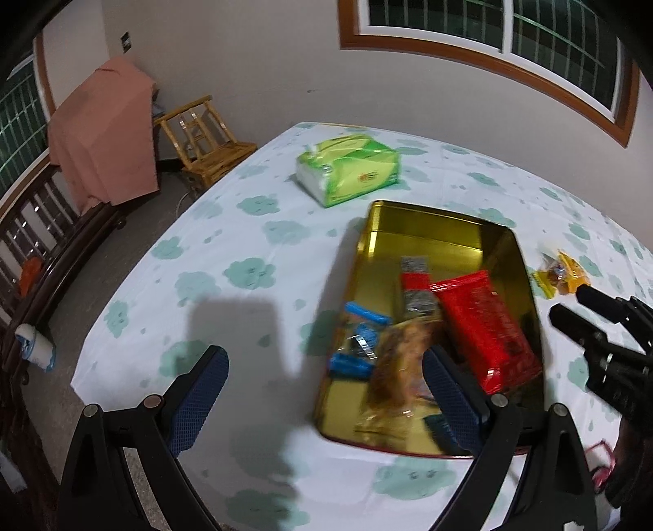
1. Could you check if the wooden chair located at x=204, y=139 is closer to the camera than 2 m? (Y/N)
Y.
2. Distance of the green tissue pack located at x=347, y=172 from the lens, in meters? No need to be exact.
Around 0.32 m.
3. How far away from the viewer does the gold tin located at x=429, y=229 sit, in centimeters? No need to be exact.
Around 27 cm.
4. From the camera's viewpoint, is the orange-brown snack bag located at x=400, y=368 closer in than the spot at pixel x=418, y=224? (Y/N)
Y.
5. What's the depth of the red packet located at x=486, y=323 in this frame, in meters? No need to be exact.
Around 0.16 m.
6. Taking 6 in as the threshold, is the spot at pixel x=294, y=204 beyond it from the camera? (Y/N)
Y.
